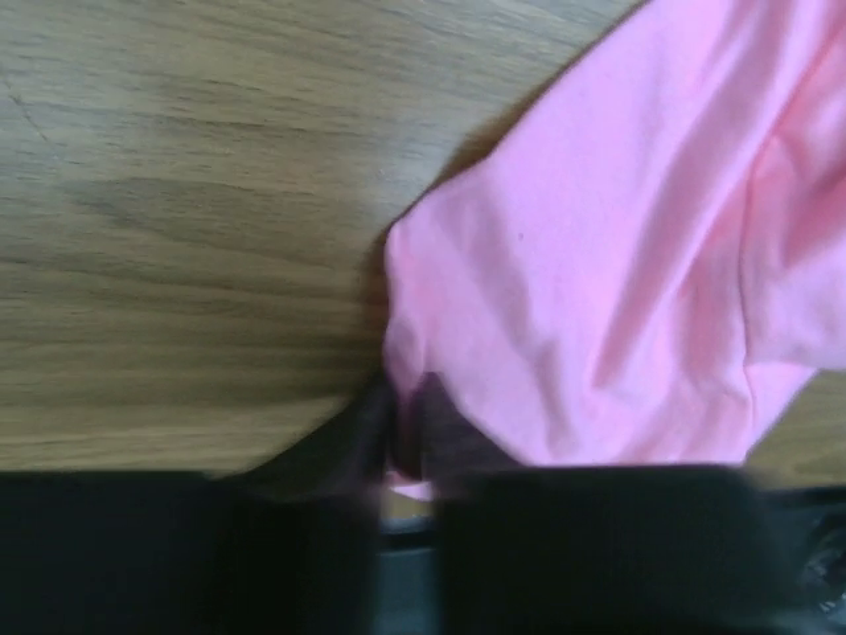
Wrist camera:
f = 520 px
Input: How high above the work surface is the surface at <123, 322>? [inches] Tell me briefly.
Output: It's 0 inches up.
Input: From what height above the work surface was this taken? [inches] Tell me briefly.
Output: The camera is at 5 inches.
